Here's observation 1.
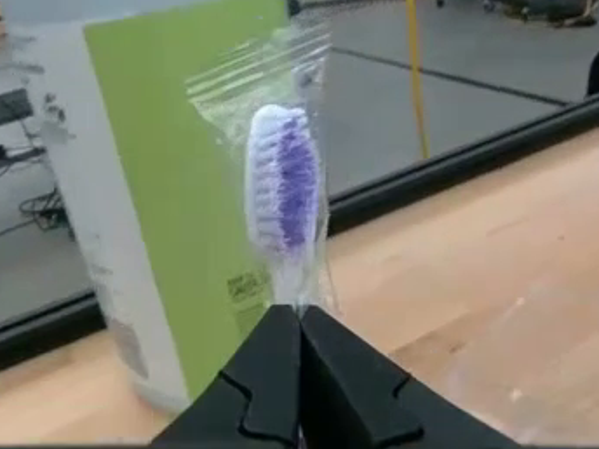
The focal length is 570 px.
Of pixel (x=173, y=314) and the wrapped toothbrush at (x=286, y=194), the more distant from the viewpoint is pixel (x=173, y=314).
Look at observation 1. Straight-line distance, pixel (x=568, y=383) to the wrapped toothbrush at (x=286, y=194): 21.4cm.
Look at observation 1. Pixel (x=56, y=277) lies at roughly 199.9cm from the camera.
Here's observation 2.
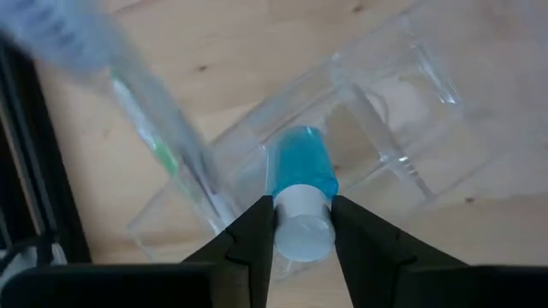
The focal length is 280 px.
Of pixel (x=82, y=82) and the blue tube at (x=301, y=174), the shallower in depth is the blue tube at (x=301, y=174).
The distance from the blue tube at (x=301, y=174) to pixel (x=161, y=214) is 16.9cm.
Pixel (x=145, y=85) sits 21.9cm from the camera.
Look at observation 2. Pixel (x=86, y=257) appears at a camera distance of 25.0cm.
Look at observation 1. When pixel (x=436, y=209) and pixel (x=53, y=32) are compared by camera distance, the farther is pixel (x=436, y=209).
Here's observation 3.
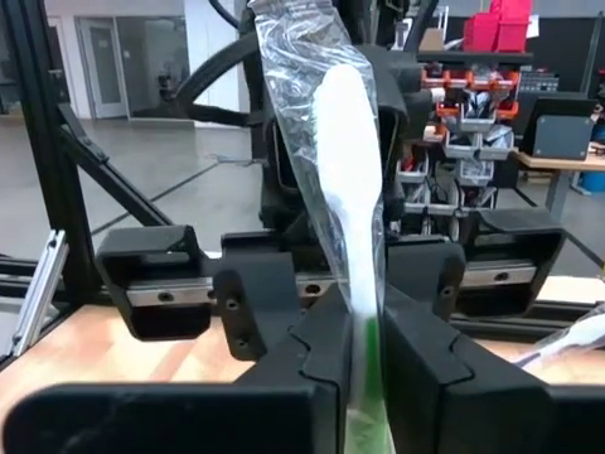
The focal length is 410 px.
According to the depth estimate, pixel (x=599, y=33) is 372.3cm from the camera.
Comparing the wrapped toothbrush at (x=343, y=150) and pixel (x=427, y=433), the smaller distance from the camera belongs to pixel (x=427, y=433).
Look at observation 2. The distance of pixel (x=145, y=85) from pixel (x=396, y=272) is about 22.1cm.
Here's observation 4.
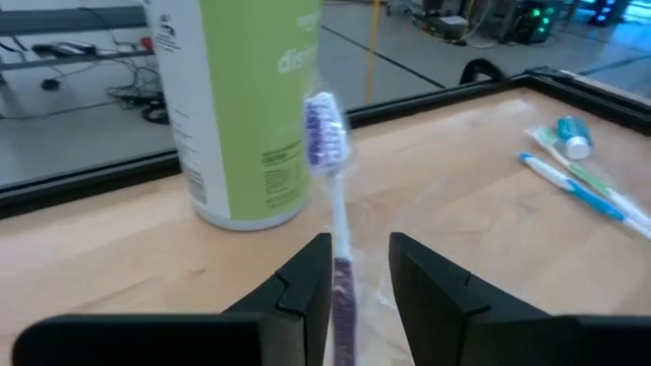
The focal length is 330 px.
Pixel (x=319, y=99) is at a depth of 12.4cm.
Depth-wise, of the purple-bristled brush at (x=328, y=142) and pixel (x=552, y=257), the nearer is the purple-bristled brush at (x=328, y=142).
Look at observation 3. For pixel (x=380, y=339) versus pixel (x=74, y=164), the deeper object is pixel (x=74, y=164).
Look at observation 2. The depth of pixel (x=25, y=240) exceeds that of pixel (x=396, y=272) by 17.6cm.
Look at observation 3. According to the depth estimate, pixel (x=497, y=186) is 197.4cm from the camera.
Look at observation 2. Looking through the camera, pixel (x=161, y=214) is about 23.5cm away.
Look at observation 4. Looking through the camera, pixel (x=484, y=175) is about 36.1cm away.
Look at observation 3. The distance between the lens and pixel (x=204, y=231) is 300.6cm.
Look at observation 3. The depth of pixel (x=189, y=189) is 401.3cm.
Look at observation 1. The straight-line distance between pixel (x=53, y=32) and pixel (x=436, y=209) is 29.4cm.
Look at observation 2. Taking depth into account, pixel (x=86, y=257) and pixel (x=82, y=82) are 15.6cm apart.
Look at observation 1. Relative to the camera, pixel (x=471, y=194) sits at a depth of 42.0cm.
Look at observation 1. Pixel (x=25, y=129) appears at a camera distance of 265.7cm.
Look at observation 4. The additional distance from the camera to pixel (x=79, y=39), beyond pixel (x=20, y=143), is 49.2cm.
